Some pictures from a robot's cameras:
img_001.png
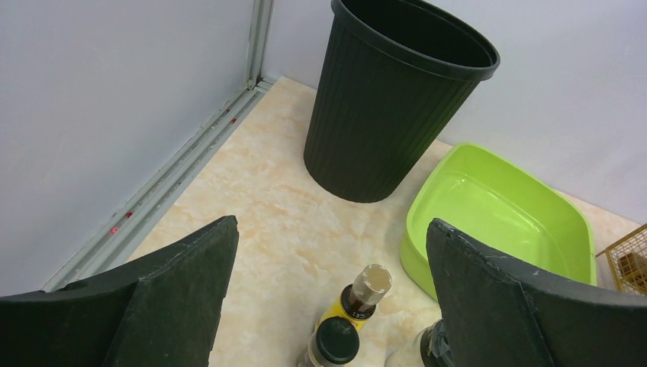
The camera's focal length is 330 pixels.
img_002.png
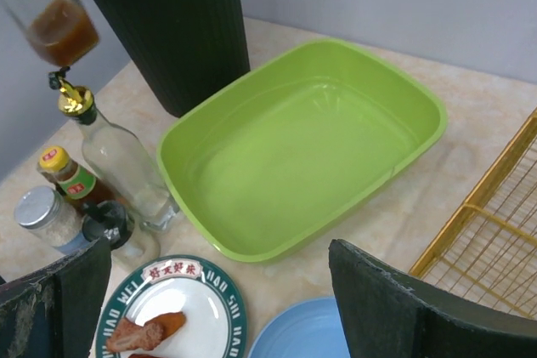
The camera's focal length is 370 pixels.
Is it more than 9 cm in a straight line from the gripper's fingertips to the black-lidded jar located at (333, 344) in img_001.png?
Yes
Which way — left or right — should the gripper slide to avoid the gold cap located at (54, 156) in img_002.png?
Right
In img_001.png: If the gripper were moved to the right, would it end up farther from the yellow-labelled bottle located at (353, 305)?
No
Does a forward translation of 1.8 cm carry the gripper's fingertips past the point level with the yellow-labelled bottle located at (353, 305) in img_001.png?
No
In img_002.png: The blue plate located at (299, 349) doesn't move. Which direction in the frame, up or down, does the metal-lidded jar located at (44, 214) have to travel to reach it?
Down
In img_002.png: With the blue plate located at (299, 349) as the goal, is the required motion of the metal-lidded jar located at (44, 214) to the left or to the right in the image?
Right
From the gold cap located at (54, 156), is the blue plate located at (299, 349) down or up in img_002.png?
Down
